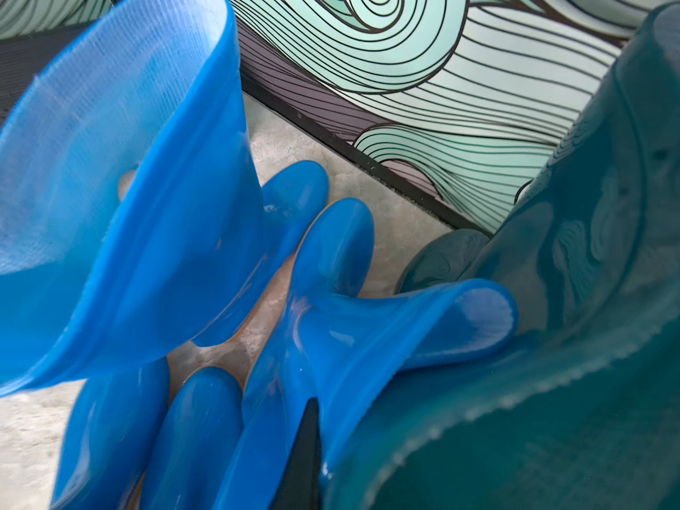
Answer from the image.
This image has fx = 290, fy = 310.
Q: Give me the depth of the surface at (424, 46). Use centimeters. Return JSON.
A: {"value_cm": 29.6}
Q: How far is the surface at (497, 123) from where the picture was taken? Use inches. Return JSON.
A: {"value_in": 12.4}
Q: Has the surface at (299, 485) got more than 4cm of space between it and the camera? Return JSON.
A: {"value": true}
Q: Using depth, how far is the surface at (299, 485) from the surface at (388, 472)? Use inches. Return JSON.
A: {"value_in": 0.9}
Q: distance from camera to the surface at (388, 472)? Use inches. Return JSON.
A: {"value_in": 2.8}
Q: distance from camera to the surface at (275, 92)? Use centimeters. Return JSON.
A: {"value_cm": 46.1}
